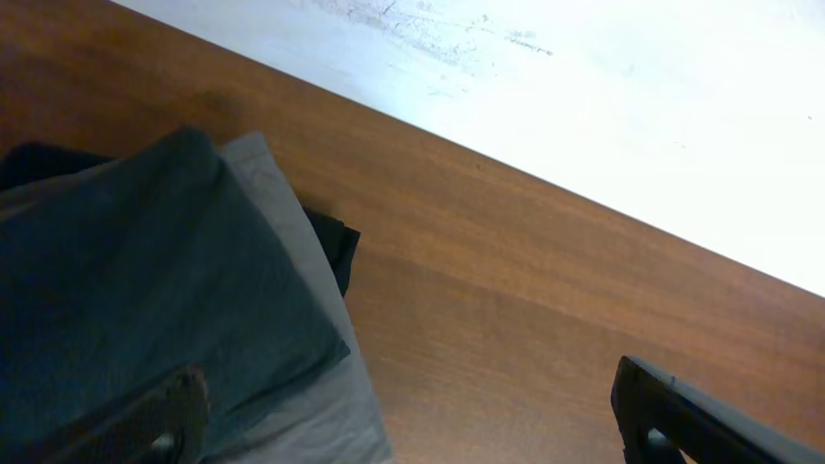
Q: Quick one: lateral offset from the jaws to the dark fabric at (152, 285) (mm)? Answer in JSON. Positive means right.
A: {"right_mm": -152}
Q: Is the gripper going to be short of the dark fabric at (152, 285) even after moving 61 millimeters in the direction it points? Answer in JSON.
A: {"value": true}
